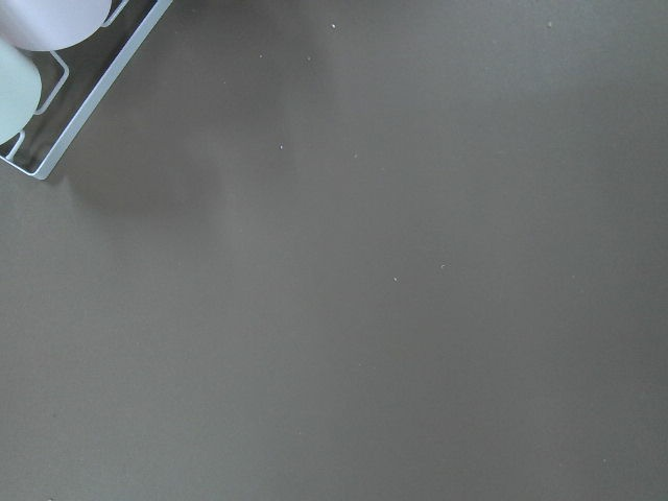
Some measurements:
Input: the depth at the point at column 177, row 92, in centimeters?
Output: 38.8 centimeters
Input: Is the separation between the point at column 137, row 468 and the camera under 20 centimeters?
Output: nope
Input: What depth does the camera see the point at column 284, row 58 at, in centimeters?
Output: 39.5 centimeters
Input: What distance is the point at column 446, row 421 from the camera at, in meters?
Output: 0.373 meters
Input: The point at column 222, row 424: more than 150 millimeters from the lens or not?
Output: yep
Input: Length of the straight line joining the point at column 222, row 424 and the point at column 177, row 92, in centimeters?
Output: 26.2 centimeters
